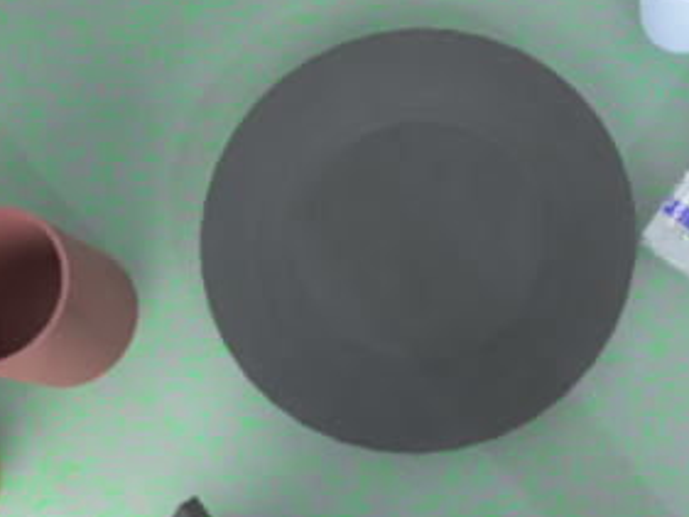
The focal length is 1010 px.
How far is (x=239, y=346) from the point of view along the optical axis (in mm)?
580

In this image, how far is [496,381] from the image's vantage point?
0.559 m

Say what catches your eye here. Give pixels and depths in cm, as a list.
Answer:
- mug (13,295): 62.7 cm

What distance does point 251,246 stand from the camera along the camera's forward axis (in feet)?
1.970

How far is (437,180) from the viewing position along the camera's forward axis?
59.9 cm

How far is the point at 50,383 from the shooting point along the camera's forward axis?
59.0 cm

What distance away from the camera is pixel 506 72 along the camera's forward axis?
1.944 ft

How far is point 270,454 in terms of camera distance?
58.5 centimetres
